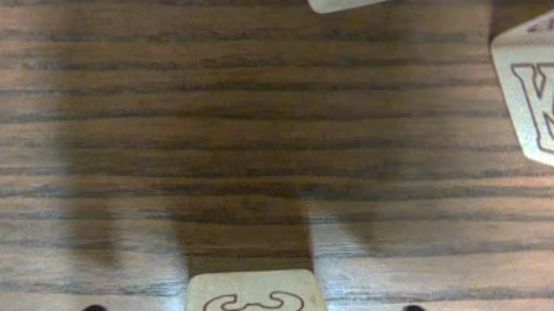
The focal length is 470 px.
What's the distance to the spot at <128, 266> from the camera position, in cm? 10.8 cm.
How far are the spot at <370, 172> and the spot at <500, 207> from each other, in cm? 3.3 cm.
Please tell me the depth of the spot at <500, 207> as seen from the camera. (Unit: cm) 11.5 cm.
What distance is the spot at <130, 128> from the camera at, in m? 0.102 m.
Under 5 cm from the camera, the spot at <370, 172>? No.
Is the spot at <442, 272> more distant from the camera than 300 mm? No.
